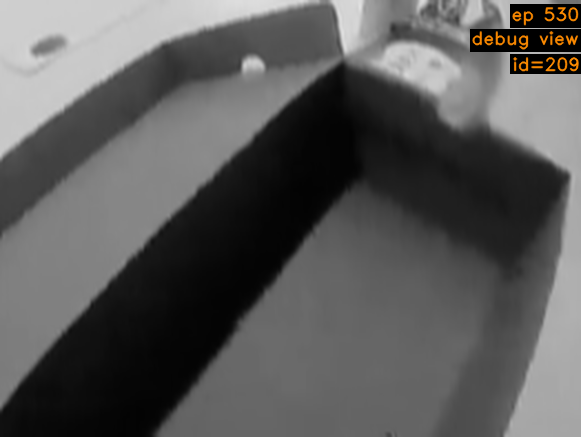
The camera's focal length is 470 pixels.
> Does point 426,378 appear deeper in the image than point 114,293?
yes
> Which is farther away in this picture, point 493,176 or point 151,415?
point 493,176
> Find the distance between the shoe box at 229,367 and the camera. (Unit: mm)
238 mm
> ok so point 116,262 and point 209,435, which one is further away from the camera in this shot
point 209,435
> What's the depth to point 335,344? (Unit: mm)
253 mm
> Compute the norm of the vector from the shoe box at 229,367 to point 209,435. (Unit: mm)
39 mm
